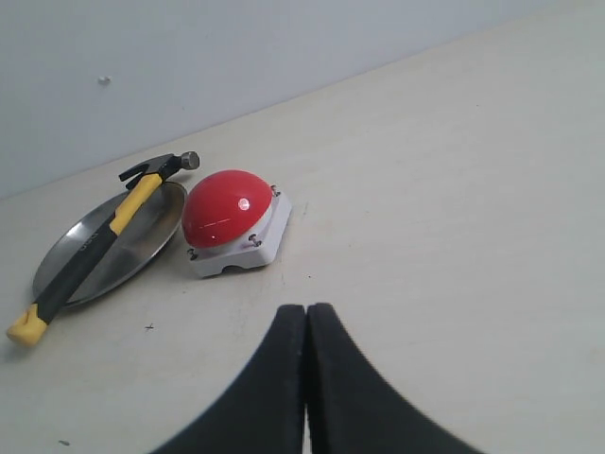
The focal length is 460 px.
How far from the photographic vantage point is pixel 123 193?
0.66m

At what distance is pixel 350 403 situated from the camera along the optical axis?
0.242 feet

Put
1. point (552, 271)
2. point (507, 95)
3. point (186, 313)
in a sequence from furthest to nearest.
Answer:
1. point (507, 95)
2. point (186, 313)
3. point (552, 271)

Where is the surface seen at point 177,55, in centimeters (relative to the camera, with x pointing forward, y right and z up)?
(68.9, -18.2, 22.6)

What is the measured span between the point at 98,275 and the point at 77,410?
185 millimetres

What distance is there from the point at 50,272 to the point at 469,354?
51.0cm

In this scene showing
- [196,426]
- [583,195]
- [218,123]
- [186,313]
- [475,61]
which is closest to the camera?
[196,426]

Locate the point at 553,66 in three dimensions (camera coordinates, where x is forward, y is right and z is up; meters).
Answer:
(0.476, 0.255, 0.144)

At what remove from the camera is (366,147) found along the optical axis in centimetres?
50.9

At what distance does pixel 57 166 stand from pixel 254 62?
44.2cm

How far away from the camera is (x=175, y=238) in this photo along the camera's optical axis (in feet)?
1.75

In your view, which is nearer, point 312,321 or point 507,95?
point 312,321

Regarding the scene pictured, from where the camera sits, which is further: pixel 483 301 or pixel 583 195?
pixel 583 195

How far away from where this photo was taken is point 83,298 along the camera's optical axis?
1.612 ft

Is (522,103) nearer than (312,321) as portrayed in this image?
No

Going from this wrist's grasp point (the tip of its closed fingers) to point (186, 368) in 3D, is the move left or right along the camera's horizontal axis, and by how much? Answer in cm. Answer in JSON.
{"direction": "left", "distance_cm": 9.2}

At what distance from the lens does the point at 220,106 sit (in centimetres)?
73.6

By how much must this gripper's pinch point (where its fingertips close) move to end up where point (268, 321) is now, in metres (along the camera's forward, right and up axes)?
(0.250, -0.027, -0.055)

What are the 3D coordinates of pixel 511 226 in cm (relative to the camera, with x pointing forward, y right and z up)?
(33.9, 15.2, -1.3)

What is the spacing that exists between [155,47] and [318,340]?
2.234 ft

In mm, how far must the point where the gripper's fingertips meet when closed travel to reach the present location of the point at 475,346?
197

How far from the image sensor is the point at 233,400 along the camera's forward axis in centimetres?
7.4

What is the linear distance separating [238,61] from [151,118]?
188mm

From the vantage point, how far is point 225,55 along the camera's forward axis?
2.229 ft

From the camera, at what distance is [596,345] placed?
25.3cm

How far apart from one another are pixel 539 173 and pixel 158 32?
0.54m

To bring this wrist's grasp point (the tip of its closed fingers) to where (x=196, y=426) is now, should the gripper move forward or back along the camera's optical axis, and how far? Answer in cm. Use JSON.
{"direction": "back", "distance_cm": 5.4}
